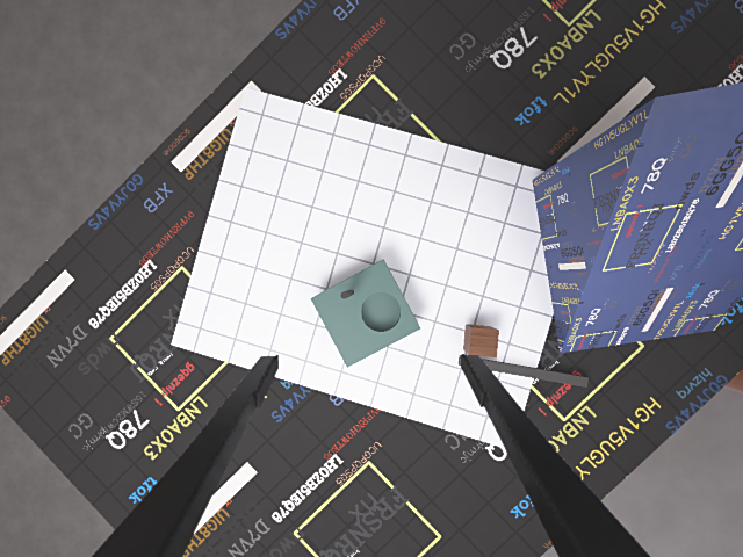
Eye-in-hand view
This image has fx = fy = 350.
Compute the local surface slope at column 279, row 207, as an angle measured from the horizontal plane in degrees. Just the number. 0
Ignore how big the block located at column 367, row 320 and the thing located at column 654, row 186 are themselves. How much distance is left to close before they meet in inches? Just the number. 5
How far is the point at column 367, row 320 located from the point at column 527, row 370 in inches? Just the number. 6
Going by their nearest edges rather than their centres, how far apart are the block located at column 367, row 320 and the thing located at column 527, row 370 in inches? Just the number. 2
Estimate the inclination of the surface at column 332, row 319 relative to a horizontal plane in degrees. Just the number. 0
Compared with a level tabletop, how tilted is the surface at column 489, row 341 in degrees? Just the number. 0
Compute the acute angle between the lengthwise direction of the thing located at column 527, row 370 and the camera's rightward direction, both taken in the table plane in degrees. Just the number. 9
